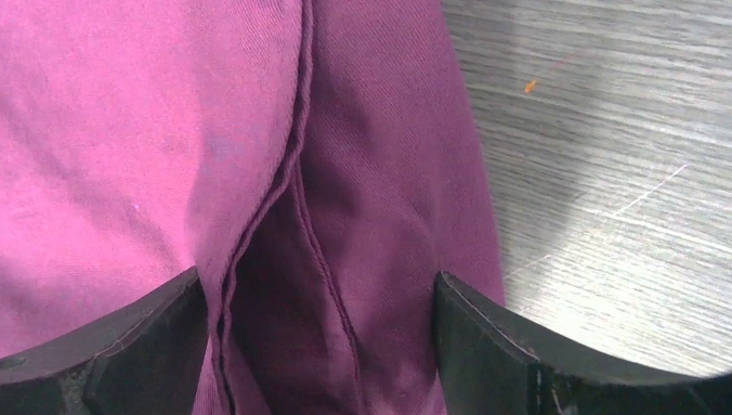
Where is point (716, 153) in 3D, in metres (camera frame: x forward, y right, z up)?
(0.160, 0.112, 0.017)

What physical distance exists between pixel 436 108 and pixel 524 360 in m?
0.078

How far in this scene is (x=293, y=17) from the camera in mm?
118

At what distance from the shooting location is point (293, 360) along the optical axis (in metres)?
0.140

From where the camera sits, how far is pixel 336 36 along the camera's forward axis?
0.123 m

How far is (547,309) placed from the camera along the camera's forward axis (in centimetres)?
19.2

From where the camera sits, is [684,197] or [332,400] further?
[684,197]

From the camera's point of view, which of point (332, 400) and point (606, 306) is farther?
point (606, 306)

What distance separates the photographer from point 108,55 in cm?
15.3

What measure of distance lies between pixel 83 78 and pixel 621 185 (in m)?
0.194

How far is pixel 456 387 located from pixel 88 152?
15.1 centimetres

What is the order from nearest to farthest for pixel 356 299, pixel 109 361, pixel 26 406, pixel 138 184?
pixel 26 406 < pixel 109 361 < pixel 356 299 < pixel 138 184

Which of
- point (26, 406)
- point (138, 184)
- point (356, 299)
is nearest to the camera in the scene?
point (26, 406)

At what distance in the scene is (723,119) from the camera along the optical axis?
0.157 metres

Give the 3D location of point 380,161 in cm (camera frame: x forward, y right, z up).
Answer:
(13.3, 0.4, 1.3)

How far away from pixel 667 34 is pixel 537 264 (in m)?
0.088

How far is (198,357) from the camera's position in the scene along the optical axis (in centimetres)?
13.1

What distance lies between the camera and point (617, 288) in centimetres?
18.1

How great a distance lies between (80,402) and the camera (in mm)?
66

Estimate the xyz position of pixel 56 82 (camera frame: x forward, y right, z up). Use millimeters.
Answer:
(164, -114, 46)

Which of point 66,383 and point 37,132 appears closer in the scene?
point 66,383

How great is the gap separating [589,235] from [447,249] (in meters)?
0.065

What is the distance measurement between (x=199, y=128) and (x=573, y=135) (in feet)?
0.420
